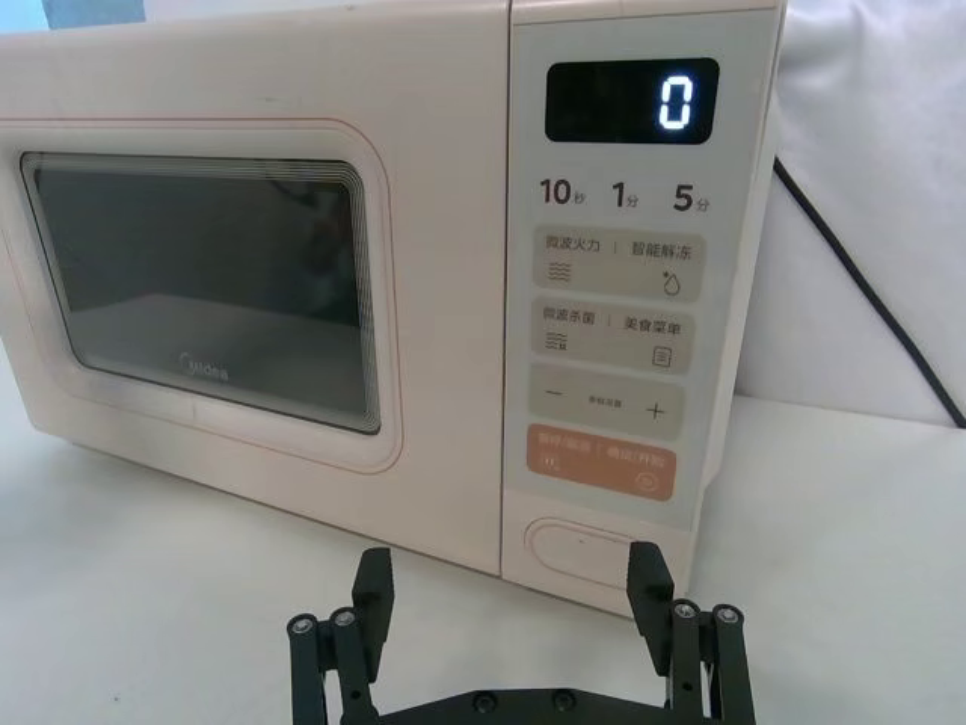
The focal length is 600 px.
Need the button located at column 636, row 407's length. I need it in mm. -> Roughly 56 mm at its longest.
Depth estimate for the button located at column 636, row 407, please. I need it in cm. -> The button located at column 636, row 407 sits about 21.6 cm away.
